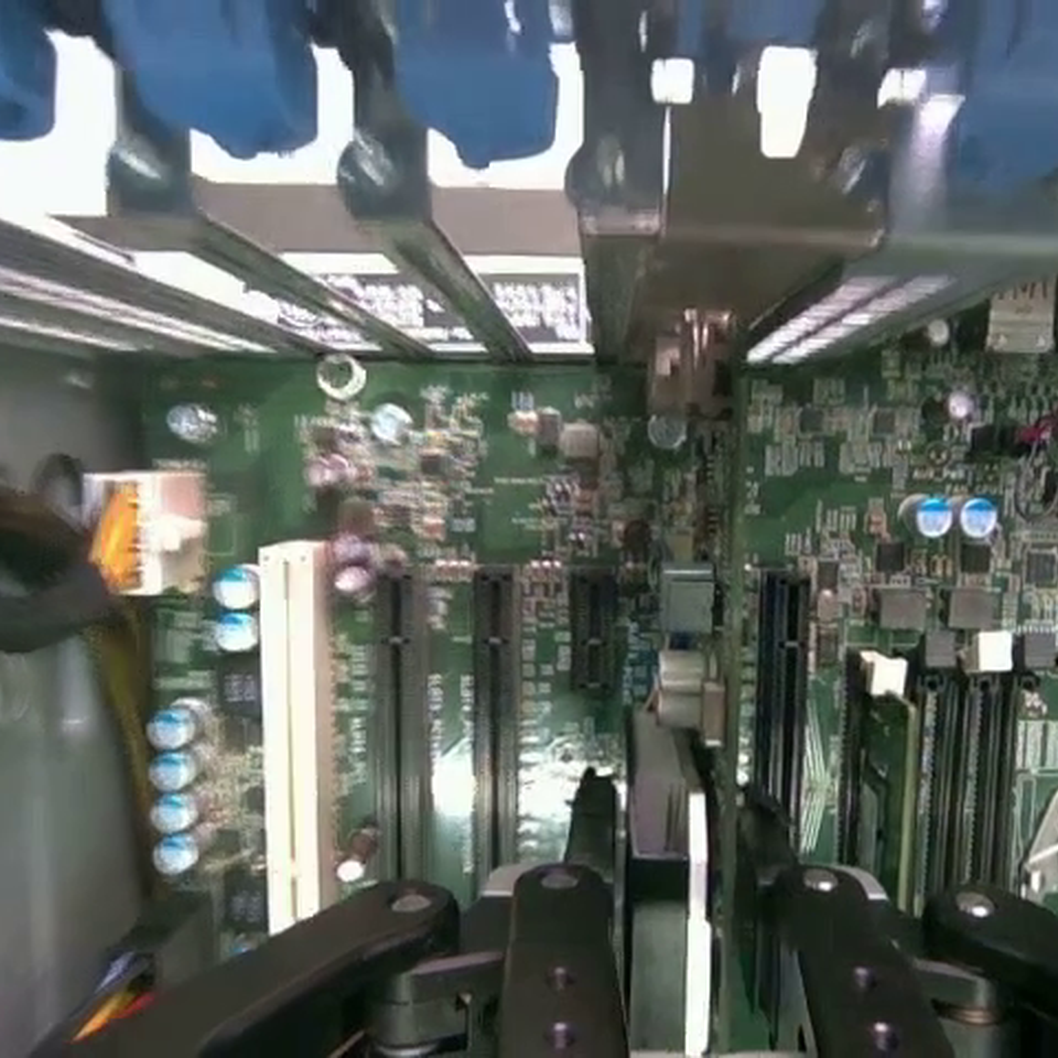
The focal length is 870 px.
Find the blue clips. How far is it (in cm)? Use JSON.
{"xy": [455, 78], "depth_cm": 6.3}
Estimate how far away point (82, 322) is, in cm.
13.4
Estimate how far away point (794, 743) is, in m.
0.19
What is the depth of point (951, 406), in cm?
17.6
